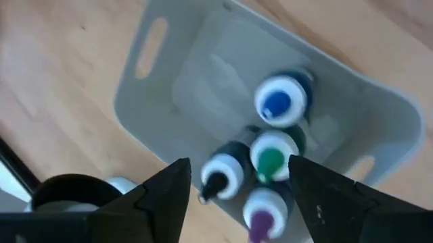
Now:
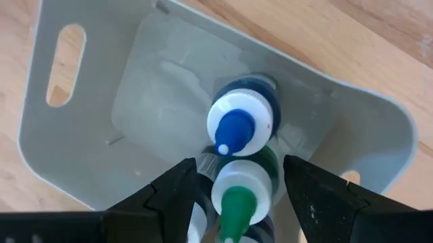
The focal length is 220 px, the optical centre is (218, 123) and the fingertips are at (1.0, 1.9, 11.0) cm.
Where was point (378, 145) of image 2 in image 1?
[394, 136]
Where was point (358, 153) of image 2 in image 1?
[378, 141]
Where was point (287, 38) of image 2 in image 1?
[330, 38]
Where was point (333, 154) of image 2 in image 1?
[359, 143]
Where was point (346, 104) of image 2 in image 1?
[373, 100]
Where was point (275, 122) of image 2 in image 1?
[308, 105]
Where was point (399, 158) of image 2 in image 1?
[407, 147]
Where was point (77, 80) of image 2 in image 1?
[155, 62]
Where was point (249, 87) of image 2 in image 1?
[290, 75]
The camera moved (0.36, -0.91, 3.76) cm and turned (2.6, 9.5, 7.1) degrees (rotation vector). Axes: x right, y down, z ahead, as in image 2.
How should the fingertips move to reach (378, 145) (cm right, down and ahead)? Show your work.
Match in image 1: (394, 136)
Lens distortion: small
Corrected for the turn = (394, 136) rotated by (-2.6, -9.5, -7.1) degrees = (342, 127)
Disparity in x = 342 - 378 = -36 px
Pixels from centre = 342 - 218 = 124 px
Depth = (focal length × move right - pixels from centre × move ahead) / disparity = (220 × 0.36 - 124 × 3.76) / (-36) = (79.2 - 466.24) / (-36) = -387.04 / (-36) = 10.8 cm
Right of the camera = (x - centre x) × depth / focal length = (378 - 218) × 10.8 / 220 = 7.9 cm
Down from the camera = (y - centre y) × depth / focal length = (145 - 123) × 10.8 / 220 = 1.1 cm
Offset = (right, down, depth) - fingertips = (7.9, 1.1, 10.8) - (1.0, 1.9, 11.0) = (6.9, -0.8, -0.2) cm
Would the fingertips close on that exact spot? no
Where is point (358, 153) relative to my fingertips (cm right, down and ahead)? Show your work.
Match in image 1: (378, 141)
Lens distortion: small
Corrected for the turn = (378, 141) rotated by (-2.6, -9.5, -7.1) degrees = (330, 133)
Disparity in x = 330 - 358 = -28 px
Pixels from centre = 330 - 218 = 112 px
Depth = (focal length × move right - pixels from centre × move ahead) / disparity = (220 × 0.36 - 112 × 3.76) / (-28) = (79.2 - 421.12) / (-28) = -341.92 / (-28) = 12.2 cm
Right of the camera = (x - centre x) × depth / focal length = (358 - 218) × 12.2 / 220 = 7.8 cm
Down from the camera = (y - centre y) × depth / focal length = (153 - 123) × 12.2 / 220 = 1.7 cm
Offset = (right, down, depth) - fingertips = (7.8, 1.7, 12.2) - (1.0, 1.9, 11.0) = (6.8, -0.2, 1.2) cm
Would the fingertips close on that exact spot? no
